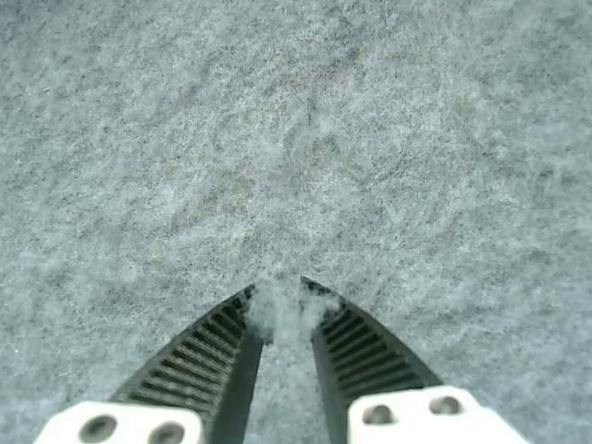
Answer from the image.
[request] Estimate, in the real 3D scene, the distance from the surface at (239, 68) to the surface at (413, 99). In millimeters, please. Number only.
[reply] 76
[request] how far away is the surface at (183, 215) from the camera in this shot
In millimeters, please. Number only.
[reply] 172
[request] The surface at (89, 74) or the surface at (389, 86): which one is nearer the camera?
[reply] surface at (389, 86)
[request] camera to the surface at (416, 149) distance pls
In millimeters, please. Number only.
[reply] 159
